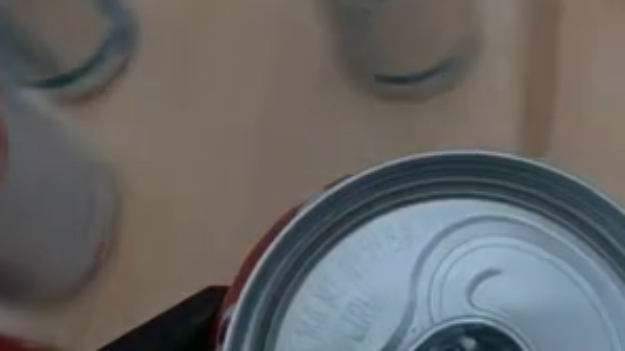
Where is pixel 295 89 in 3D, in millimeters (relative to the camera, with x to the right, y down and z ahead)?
(-6, -32, 256)

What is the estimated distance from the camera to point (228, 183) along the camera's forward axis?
0.249 meters

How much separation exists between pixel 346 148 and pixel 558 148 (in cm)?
18.3

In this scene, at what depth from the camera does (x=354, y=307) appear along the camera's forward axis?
0.235ft

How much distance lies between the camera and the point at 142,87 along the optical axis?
272mm

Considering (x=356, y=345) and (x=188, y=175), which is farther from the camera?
(x=188, y=175)

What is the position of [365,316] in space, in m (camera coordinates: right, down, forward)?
(0.006, 0.015, 0.071)

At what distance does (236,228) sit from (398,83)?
0.075 metres

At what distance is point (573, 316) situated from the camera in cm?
7.0

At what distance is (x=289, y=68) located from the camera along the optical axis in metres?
0.260

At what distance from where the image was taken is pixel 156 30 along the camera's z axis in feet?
0.920

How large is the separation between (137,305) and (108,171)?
0.052 meters

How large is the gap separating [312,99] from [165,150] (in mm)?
58

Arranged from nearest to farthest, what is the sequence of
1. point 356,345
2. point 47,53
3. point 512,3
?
point 356,345
point 47,53
point 512,3

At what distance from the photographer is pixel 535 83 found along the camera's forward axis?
393 millimetres

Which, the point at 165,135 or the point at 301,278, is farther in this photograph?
the point at 165,135

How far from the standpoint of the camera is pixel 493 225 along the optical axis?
2.94 inches

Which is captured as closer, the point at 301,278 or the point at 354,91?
the point at 301,278

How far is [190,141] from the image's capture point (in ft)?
0.848

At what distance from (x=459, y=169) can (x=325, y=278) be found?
0.066 ft

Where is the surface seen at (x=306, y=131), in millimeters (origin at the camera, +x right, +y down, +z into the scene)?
(-2, -16, 249)

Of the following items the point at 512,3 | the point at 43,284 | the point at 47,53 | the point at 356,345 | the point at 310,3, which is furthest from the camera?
the point at 512,3

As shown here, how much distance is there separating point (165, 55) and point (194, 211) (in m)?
0.067
